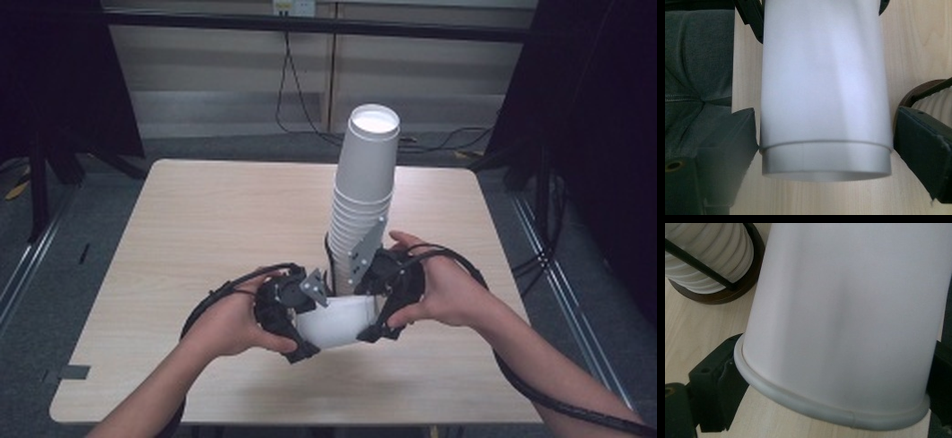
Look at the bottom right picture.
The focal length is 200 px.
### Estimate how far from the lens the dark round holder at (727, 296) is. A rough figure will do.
20 cm

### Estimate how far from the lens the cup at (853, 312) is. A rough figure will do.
6 cm

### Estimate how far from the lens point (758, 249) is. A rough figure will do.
20 cm

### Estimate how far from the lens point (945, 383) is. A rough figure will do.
7 cm

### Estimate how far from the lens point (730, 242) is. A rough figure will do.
16 cm

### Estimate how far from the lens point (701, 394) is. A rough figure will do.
6 cm

